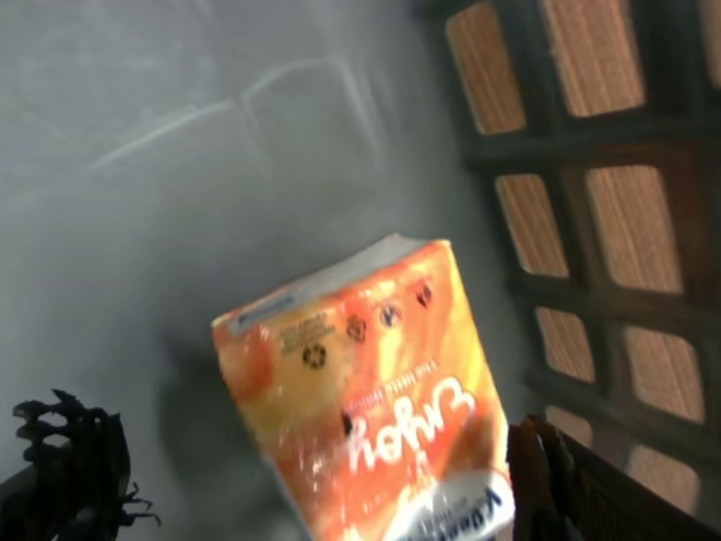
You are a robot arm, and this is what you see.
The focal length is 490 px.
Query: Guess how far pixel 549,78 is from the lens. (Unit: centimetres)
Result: roughly 9.1 cm
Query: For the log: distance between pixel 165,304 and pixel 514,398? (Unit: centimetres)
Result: roughly 9.4 cm
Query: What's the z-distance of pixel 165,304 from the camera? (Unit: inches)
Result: roughly 4.0 in
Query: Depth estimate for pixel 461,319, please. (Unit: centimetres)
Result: roughly 10.3 cm
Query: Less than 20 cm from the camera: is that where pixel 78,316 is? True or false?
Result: true
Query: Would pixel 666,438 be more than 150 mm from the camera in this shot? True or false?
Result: false
